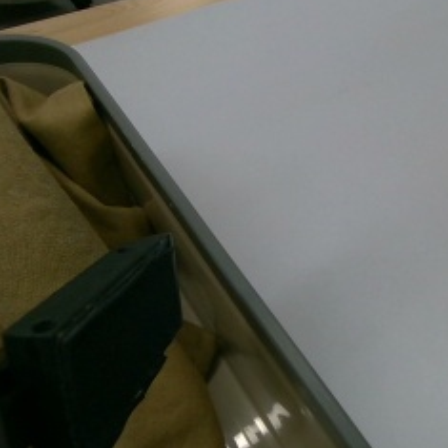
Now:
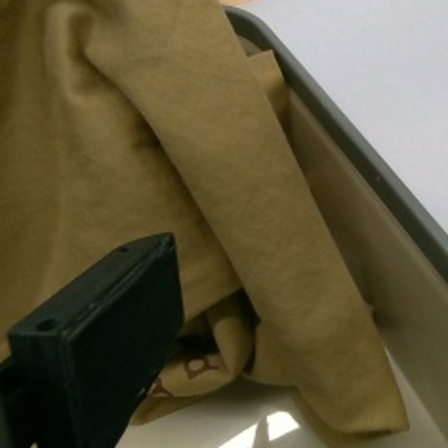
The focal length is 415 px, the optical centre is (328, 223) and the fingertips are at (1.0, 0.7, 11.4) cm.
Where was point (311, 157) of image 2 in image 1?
[138, 188]
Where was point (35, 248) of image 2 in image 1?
out of view
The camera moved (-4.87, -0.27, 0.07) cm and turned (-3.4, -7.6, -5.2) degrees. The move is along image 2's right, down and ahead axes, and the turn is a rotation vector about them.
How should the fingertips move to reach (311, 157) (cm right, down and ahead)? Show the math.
Same point in image 1: (138, 188)
Lens distortion: small
Corrected for the turn = (138, 188) rotated by (3.4, 7.6, 5.2) degrees = (205, 151)
Parallax in x = 205 - 311 = -106 px
Pixels from centre = 205 - 328 = -123 px
Depth = (focal length * move right - pixels from centre * move ahead) / parallax = (415 * (-4.87) - (-123) * 0.07) / (-106) = (-2021.05 - (-8.61)) / (-106) = -2012.44 / (-106) = 19.0 cm
Right of the camera = (x - centre x) * depth / focal length = (311 - 328) * 19.0 / 415 = -0.8 cm
Down from the camera = (y - centre y) * depth / focal length = (157 - 223) * 19.0 / 415 = -3.0 cm
Offset = (right, down, depth) - fingertips = (-0.8, -3.0, 19.0) - (1.0, 0.7, 11.4) = (-1.8, -3.7, 7.6) cm
Between the fingers? no
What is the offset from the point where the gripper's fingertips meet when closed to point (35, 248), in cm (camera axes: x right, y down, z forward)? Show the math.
Same point in image 1: out of view, so can't triangulate
Depth by eye ≈ 13.8 cm
Right of the camera = (x - centre x) * depth / focal length = (35 - 328) * 13.8 / 415 = -9.7 cm
Down from the camera = (y - centre y) * depth / focal length = (248 - 223) * 13.8 / 415 = 0.8 cm
Offset = (right, down, depth) - fingertips = (-9.7, 0.8, 13.8) - (1.0, 0.7, 11.4) = (-10.7, 0.1, 2.4) cm
Between the fingers? no
